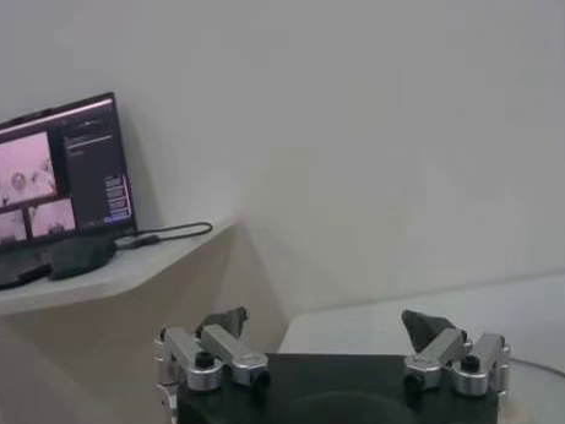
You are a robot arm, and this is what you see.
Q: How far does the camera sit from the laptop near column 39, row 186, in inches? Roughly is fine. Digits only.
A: 30
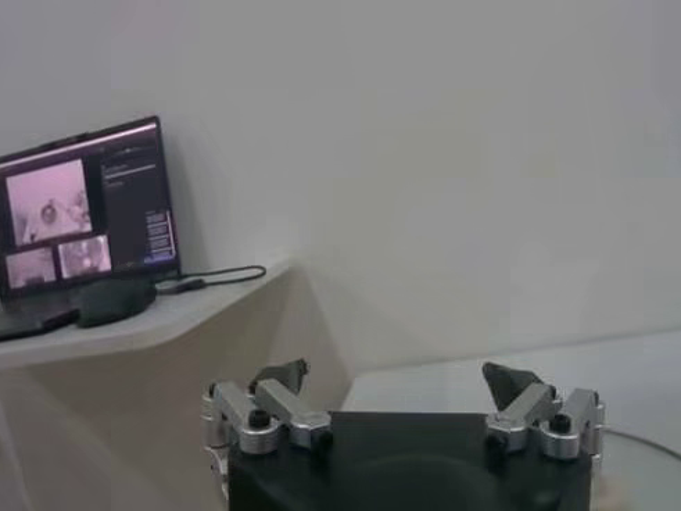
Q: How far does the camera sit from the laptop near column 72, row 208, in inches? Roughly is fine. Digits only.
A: 30
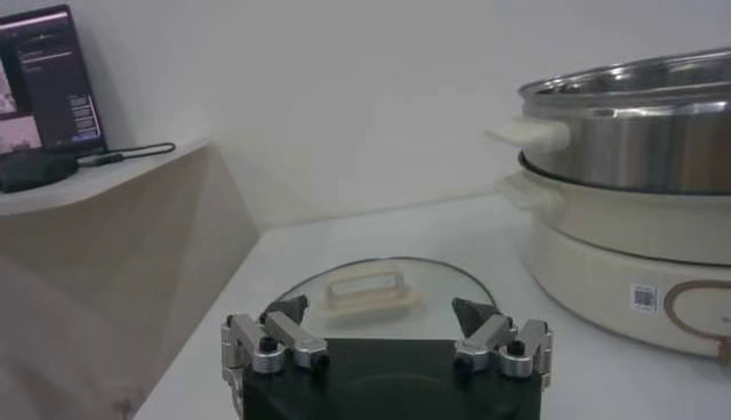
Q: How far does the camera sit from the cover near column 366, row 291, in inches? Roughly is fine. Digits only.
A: 16
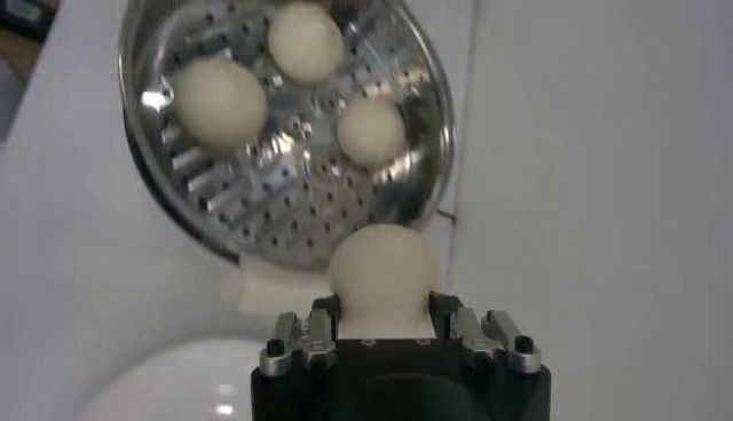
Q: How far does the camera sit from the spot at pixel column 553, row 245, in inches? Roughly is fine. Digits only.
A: 20
